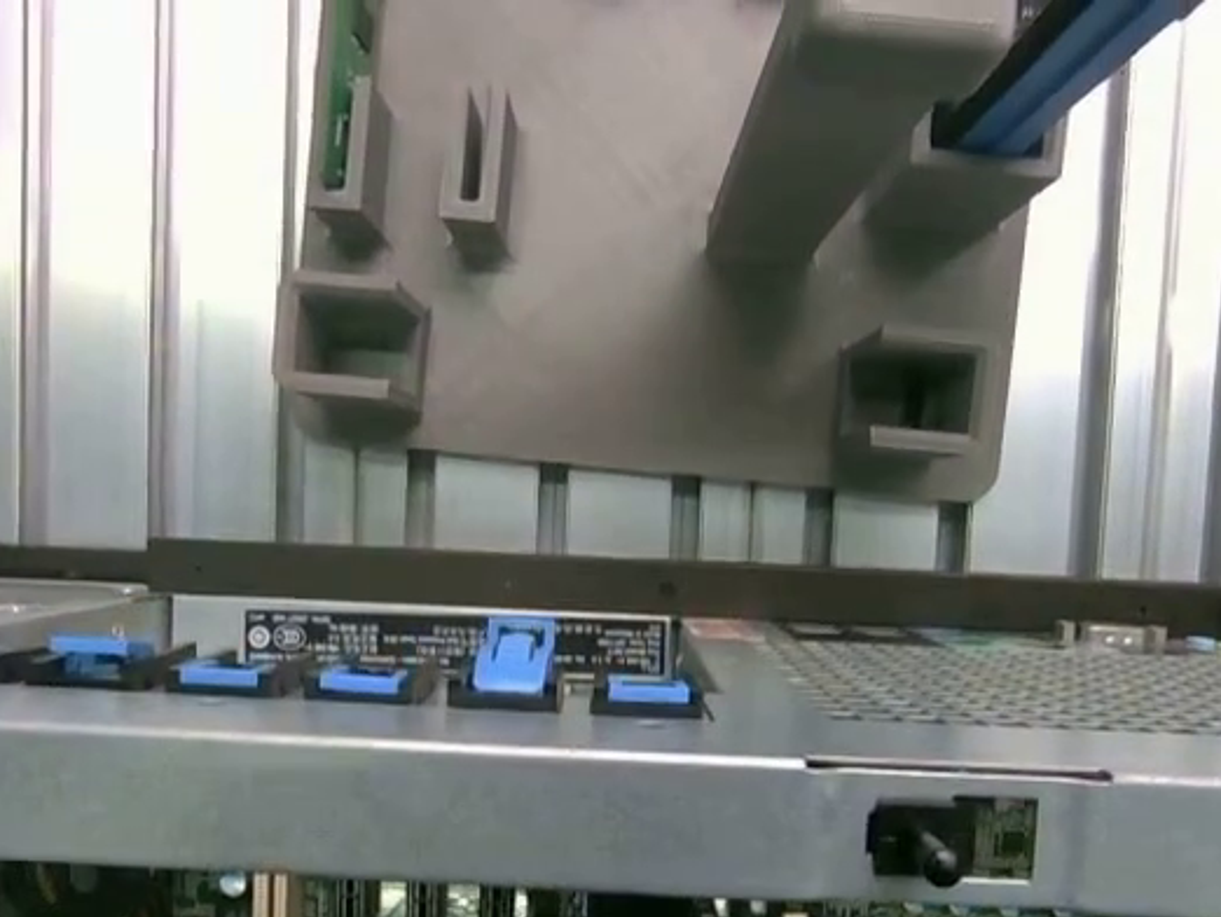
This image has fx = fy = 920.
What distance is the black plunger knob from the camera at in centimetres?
9.7 centimetres.
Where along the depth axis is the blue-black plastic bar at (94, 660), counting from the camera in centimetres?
13.5 centimetres.
